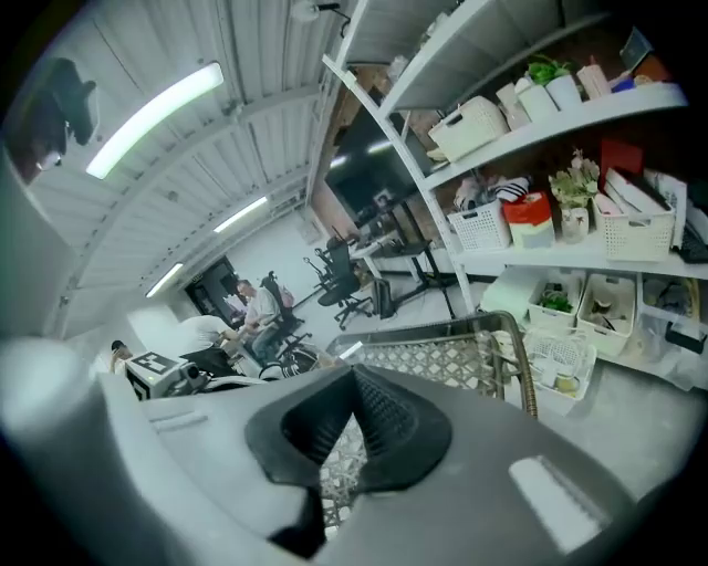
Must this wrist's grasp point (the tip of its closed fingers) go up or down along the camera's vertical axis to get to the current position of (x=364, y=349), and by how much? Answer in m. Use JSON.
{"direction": "down", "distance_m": 0.175}

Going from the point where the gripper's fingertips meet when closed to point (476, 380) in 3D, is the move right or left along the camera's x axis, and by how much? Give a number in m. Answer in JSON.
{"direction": "right", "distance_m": 0.242}

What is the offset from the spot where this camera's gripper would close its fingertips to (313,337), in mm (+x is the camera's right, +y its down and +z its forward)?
(-674, 841, 2516)

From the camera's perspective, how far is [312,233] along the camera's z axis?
16.403 feet

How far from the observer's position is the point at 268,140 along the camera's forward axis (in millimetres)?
1877

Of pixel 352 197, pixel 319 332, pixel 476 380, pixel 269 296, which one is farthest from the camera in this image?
pixel 319 332

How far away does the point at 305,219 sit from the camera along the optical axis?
4872mm

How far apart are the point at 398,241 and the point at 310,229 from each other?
4.081 meters

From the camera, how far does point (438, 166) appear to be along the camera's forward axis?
572 millimetres

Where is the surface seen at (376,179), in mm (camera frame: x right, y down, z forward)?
(170, -819, 1186)

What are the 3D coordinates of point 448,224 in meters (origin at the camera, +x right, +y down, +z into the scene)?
(0.489, -0.307, 0.782)

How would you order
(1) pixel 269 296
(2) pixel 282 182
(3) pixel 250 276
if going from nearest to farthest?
(1) pixel 269 296 → (2) pixel 282 182 → (3) pixel 250 276

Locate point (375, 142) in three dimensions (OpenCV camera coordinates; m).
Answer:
(0.140, -0.969, 0.936)

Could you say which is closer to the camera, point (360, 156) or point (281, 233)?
point (360, 156)

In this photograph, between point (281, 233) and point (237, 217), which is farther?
point (281, 233)

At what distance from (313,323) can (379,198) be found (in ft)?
8.506

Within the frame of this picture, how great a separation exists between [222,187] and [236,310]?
223.5cm

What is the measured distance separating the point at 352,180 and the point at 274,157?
6.862ft

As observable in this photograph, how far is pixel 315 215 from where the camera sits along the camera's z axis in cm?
495.9

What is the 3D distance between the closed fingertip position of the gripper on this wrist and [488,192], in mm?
841

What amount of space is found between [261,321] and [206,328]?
0.743 meters

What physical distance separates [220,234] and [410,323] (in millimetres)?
4620

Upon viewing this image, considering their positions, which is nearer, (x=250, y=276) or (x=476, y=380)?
(x=476, y=380)

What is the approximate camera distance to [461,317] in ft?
1.322

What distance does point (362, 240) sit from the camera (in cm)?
223.6

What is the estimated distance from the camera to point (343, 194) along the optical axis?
1663mm

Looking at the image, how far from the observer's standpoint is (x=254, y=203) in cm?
276.8
